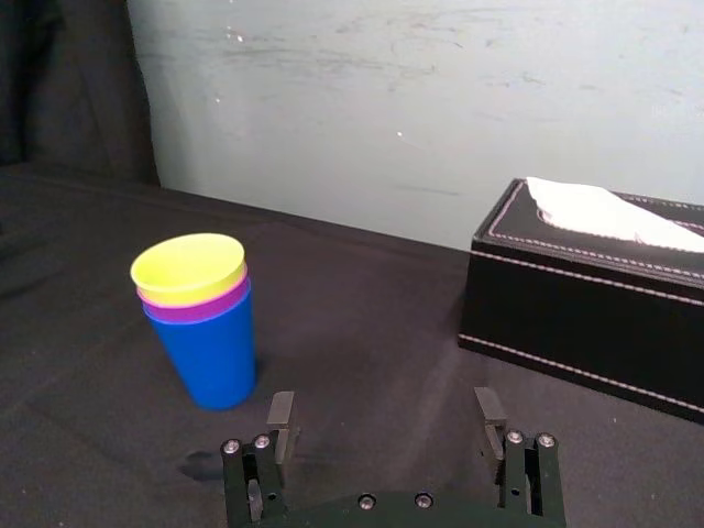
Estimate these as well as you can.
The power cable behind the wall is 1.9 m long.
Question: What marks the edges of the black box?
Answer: Lines of light-coloured stitching run along its edges.

Question: what is distance of the spot at pixel (641, 145) to the camera
I need it in centimeters.
Answer: 54.9 cm

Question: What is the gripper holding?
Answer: Nothing; it's empty.

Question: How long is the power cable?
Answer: 1.9 m

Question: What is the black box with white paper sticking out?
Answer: It is a tissue box cover with a tissue showing at the top.

